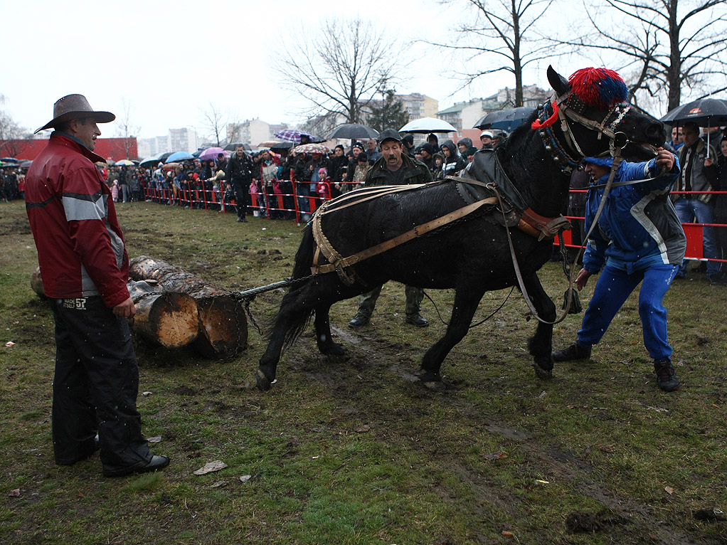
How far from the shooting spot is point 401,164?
19.6ft

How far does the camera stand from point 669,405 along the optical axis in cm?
405

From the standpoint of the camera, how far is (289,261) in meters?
9.89

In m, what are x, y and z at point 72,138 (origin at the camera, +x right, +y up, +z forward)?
(-1.70, 0.78, 3.27)

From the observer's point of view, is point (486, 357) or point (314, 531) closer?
point (314, 531)

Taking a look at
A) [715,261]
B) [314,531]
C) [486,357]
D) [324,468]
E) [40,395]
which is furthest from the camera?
[715,261]

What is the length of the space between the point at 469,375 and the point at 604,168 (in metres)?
2.01

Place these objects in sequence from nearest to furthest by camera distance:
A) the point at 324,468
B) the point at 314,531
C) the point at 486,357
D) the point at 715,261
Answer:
the point at 314,531 < the point at 324,468 < the point at 486,357 < the point at 715,261

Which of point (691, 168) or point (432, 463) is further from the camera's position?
point (691, 168)

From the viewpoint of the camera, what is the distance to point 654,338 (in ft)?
14.0

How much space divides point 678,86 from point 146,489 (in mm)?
20462

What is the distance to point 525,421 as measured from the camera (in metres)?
3.91

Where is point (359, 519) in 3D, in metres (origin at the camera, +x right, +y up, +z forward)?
(-0.02, -1.24, 2.83)

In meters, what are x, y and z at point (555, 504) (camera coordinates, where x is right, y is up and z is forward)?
(1.00, -1.20, 2.91)

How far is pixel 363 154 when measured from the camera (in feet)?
39.3

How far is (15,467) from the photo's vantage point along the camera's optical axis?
3.45m

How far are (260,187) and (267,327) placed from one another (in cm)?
1240

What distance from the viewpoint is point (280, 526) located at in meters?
2.80

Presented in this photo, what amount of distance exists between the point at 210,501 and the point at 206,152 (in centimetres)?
2336

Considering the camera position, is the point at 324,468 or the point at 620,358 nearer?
the point at 324,468

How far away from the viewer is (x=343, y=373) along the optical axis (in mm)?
5023

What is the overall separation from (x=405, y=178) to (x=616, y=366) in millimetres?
2730

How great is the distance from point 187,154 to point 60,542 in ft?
95.6
